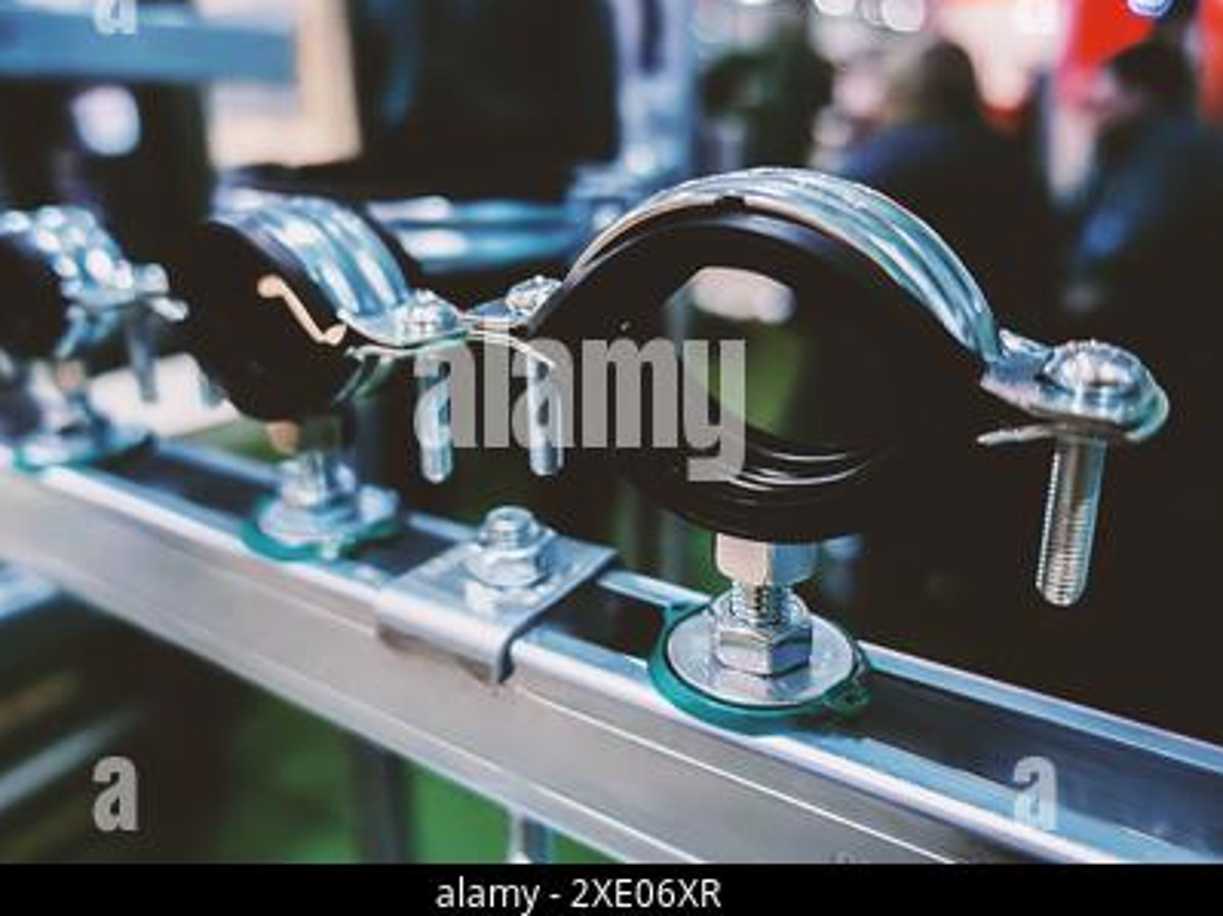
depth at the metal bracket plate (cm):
21.5
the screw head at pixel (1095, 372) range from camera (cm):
14.8
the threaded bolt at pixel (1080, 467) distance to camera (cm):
15.6
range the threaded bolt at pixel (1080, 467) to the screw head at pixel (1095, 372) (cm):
1.3
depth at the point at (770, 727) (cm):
18.2
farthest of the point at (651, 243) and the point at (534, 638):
point at (534, 638)
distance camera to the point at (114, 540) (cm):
26.7
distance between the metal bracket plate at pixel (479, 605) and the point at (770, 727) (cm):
5.6
